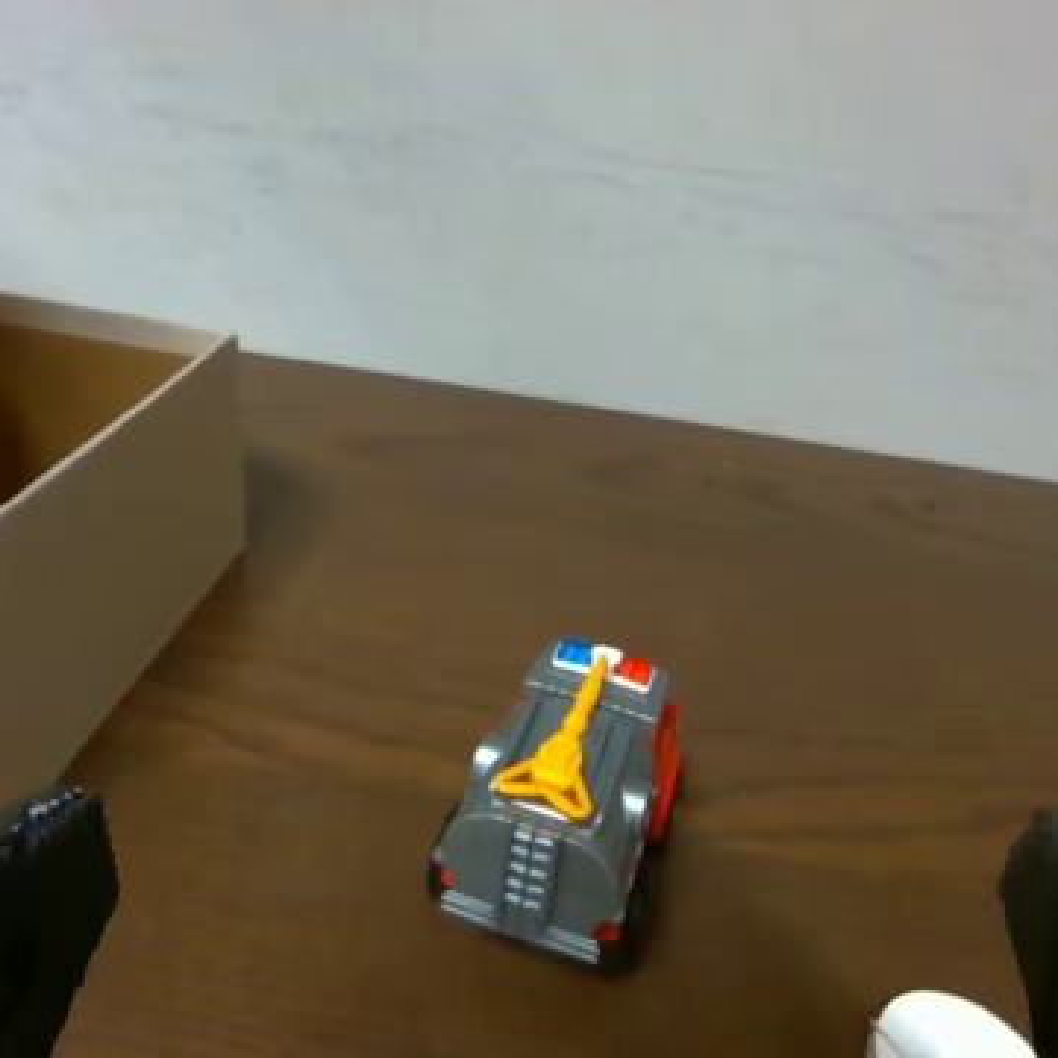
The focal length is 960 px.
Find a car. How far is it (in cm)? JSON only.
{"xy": [553, 833], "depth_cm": 23.5}
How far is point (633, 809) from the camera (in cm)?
24.9
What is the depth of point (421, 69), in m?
0.52
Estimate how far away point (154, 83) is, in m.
0.54
